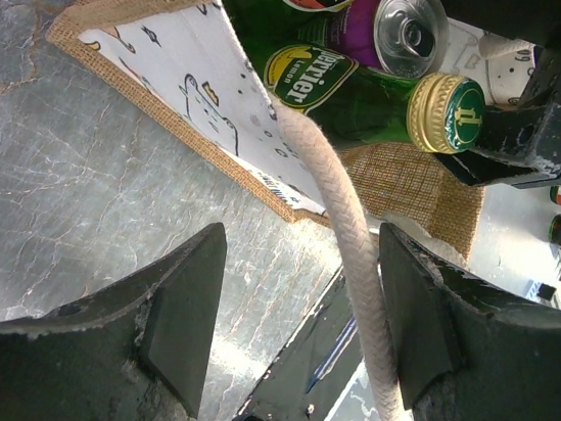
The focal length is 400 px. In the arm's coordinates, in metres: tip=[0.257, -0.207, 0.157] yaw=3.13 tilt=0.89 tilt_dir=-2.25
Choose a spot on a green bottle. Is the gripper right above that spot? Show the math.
Green bottle: at (360, 105)
Going straight down, the gripper lands at: (300, 228)
Offset right in the picture ≈ 0.029 m
Offset up in the picture ≈ 0.044 m
Picture right, in the arm's axes = (cos(yaw), sin(yaw)) = (cos(3.13), sin(3.13)) = (-1.000, 0.012)
Picture up, in the arm's axes = (-sin(yaw), cos(yaw)) = (-0.012, -1.000)
Move = offset right × picture right + offset up × picture up = 0.029 × (-1.000, 0.012) + 0.044 × (-0.012, -1.000) = (-0.030, -0.044) m
Target = tip + move = (0.257, -0.207) + (-0.030, -0.044) = (0.227, -0.251) m
Length of the move = √((-0.030)² + (-0.044)²) = 0.053 m
Lined up (within 0.02 m)? 0.053 ≥ 0.02, so no
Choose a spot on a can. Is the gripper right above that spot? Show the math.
Can: at (392, 29)
Going straight down, the gripper lands at: (300, 228)
Offset right in the picture ≈ 0.081 m
Offset up in the picture ≈ 0.080 m
Picture right, in the arm's axes = (cos(yaw), sin(yaw)) = (cos(3.13), sin(3.13)) = (-1.000, 0.012)
Picture up, in the arm's axes = (-sin(yaw), cos(yaw)) = (-0.012, -1.000)
Move = offset right × picture right + offset up × picture up = 0.081 × (-1.000, 0.012) + 0.080 × (-0.012, -1.000) = (-0.082, -0.079) m
Target = tip + move = (0.257, -0.207) + (-0.082, -0.079) = (0.175, -0.286) m
Length of the move = √((-0.082)² + (-0.079)²) = 0.114 m
Lined up (within 0.02 m)? 0.114 ≥ 0.02, so no
